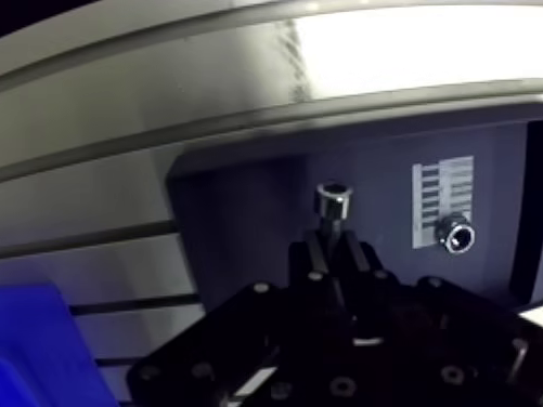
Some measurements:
> Where in the image can you see a bolt?
(333, 200)
> I'd like the distance from the camera to the dark tray located at (231, 217).
0.212 meters.
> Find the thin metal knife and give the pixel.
I don't see a thin metal knife.
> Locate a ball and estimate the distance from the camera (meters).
No ball in view, so I can't say.
> How much distance lies between point (296, 159) and point (258, 65), point to point?
0.049 meters.
> Report the depth value at the pale striped label located at (442, 186).
0.208 meters.
